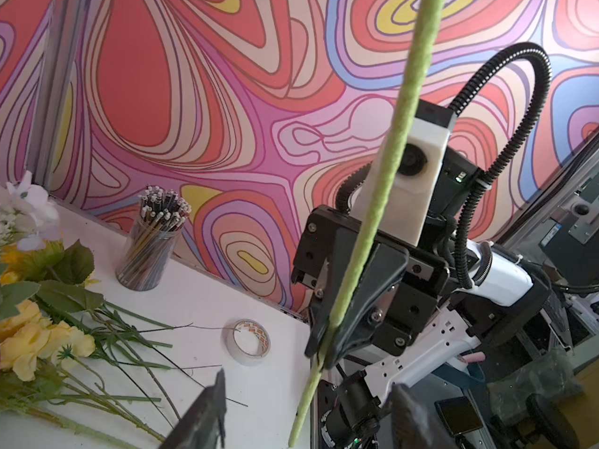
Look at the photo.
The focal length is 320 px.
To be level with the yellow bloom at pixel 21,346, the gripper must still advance 8 in.
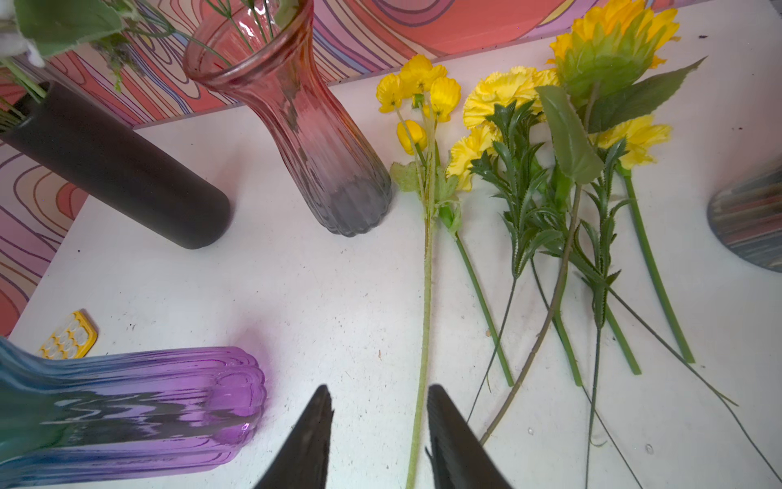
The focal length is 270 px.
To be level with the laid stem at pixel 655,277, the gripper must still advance 6 in.
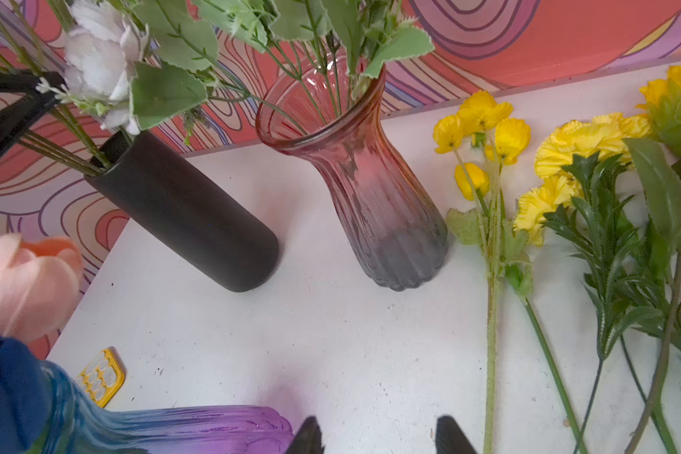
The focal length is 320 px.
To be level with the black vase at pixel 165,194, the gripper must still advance 11 in.
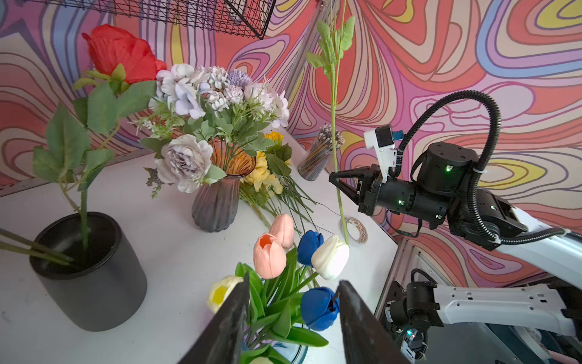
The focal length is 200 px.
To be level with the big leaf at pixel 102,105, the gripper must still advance 6 in.
